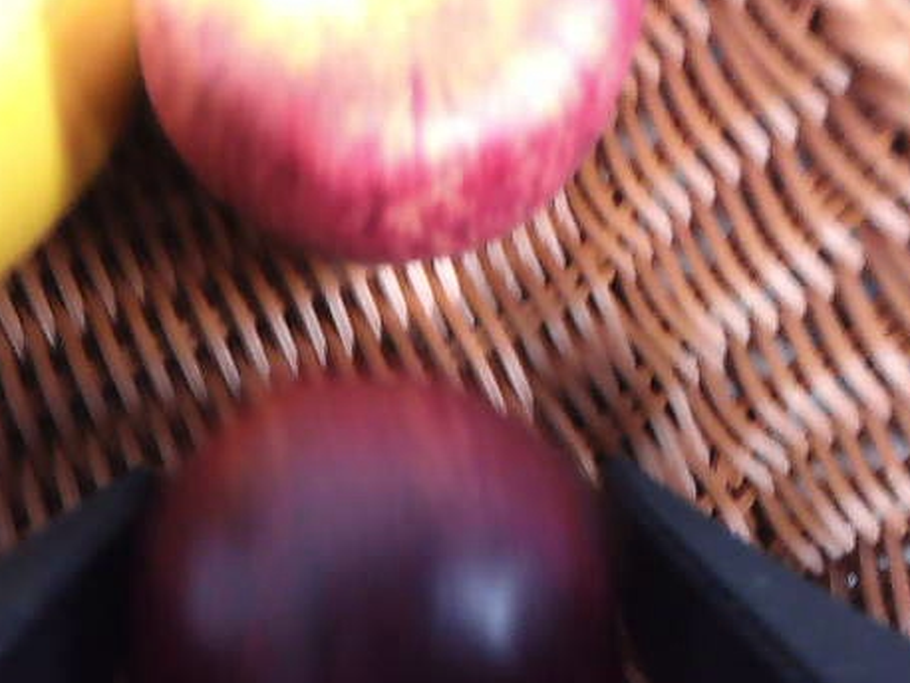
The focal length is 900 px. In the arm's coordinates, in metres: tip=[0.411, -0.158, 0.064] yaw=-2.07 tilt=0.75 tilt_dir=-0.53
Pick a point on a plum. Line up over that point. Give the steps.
Plum: at (378, 570)
Going straight down, the gripper lands at: (390, 487)
Gap right in the picture ≈ -0.002 m
Gap up in the picture ≈ -0.013 m
Picture right, in the arm's axes = (cos(yaw), sin(yaw)) = (cos(-2.07), sin(-2.07)) = (-0.479, -0.878)
Picture up, in the arm's axes = (-sin(yaw), cos(yaw)) = (0.878, -0.479)
Move = gap right · picture right + gap up · picture up = -0.002 · (-0.479, -0.878) + (-0.013) · (0.878, -0.479) = (-0.010, 0.008) m
Goal = tip + move = (0.411, -0.158) + (-0.010, 0.008) = (0.401, -0.150) m
Length of the move = √((-0.010)² + 0.008²) = 0.013 m
Already lined up (within 0.02 m)? 0.013 < 0.02, so yes
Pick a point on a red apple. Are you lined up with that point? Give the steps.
Red apple: at (388, 14)
Going straight down, the gripper lands at: (390, 487)
Gap right in the picture ≈ -0.001 m
Gap up in the picture ≈ 0.047 m
Picture right, in the arm's axes = (cos(yaw), sin(yaw)) = (cos(-2.07), sin(-2.07)) = (-0.479, -0.878)
Picture up, in the arm's axes = (-sin(yaw), cos(yaw)) = (0.878, -0.479)
Move = gap right · picture right + gap up · picture up = -0.001 · (-0.479, -0.878) + 0.047 · (0.878, -0.479) = (0.042, -0.022) m
Goal = tip + move = (0.411, -0.158) + (0.042, -0.022) = (0.453, -0.180) m
Length of the move = √(0.042² + (-0.022)²) = 0.047 m
Lined up (within 0.02 m)? 0.047 ≥ 0.02, so no
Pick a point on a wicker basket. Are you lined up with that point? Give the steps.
Wicker basket: at (765, 251)
Going straight down, the gripper lands at: (390, 487)
Gap right in the picture ≈ 0.057 m
Gap up in the picture ≈ 0.036 m
Picture right, in the arm's axes = (cos(yaw), sin(yaw)) = (cos(-2.07), sin(-2.07)) = (-0.479, -0.878)
Picture up, in the arm's axes = (-sin(yaw), cos(yaw)) = (0.878, -0.479)
Move = gap right · picture right + gap up · picture up = 0.057 · (-0.479, -0.878) + 0.036 · (0.878, -0.479) = (0.004, -0.067) m
Goal = tip + move = (0.411, -0.158) + (0.004, -0.067) = (0.415, -0.225) m
Length of the move = √(0.004² + (-0.067)²) = 0.067 m
Lined up (within 0.02 m)? 0.067 ≥ 0.02, so no
